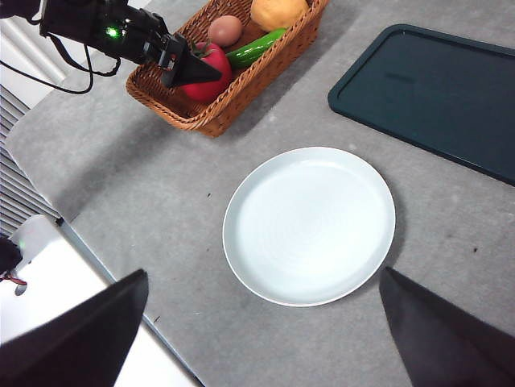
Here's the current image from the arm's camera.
(1) Tell me how far the end effector's fingertips are from the tomato @ (208, 91). Tell me briefly.
Solution: My estimate: 42.9 centimeters.
